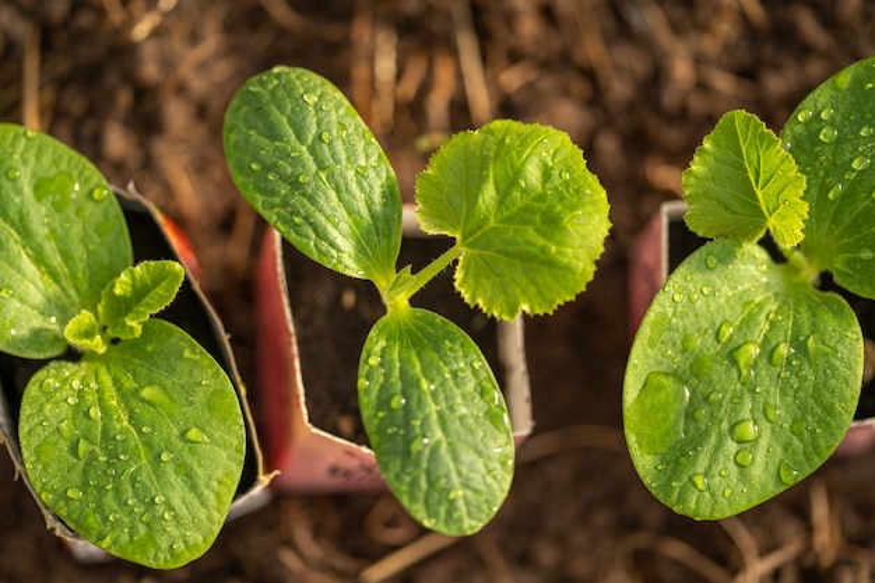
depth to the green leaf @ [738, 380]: 32.1 centimetres.
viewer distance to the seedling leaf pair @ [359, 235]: 32.3 centimetres.
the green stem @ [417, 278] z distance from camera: 33.1 centimetres.
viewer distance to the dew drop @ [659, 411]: 31.4 centimetres.
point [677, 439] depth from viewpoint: 31.7 centimetres.
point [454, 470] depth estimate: 30.5 centimetres.
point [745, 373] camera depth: 32.1 centimetres.
